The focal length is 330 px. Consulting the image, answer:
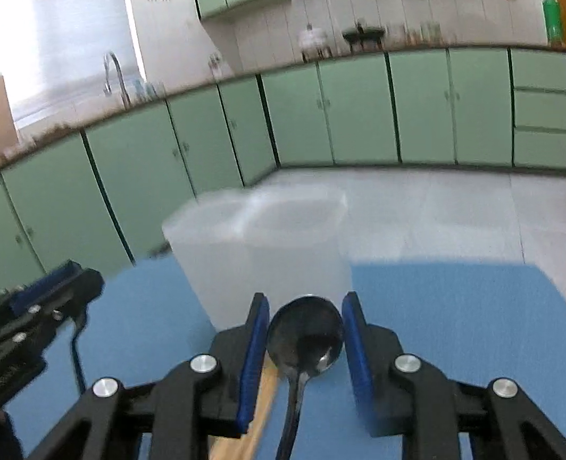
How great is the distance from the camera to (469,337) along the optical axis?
0.24m

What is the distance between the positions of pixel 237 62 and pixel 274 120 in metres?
0.90

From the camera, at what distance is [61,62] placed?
4.714 ft

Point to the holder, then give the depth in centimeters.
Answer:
[262,259], 22.5 centimeters

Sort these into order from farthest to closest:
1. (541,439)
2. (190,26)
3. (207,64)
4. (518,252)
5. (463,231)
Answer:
(207,64), (190,26), (463,231), (518,252), (541,439)

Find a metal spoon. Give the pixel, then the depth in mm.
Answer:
(302,349), 113 mm

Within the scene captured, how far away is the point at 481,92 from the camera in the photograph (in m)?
1.44

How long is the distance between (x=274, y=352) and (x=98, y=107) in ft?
7.02

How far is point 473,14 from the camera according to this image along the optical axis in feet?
5.16

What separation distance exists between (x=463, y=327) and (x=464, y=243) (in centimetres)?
107.0

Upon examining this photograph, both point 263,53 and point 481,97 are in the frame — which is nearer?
point 481,97

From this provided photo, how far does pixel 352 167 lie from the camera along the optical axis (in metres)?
2.18

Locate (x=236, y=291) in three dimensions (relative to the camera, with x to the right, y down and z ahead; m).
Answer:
(-0.038, 0.051, 0.266)

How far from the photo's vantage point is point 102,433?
0.05 meters

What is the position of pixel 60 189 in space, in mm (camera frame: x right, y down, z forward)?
(-948, -166, 1144)

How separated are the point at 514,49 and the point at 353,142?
1191mm

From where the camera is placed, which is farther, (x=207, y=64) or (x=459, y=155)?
(x=207, y=64)

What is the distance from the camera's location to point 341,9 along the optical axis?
6.686 ft

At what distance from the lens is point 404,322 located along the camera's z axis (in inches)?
10.83

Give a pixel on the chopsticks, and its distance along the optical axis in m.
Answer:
(241, 450), 0.197 m
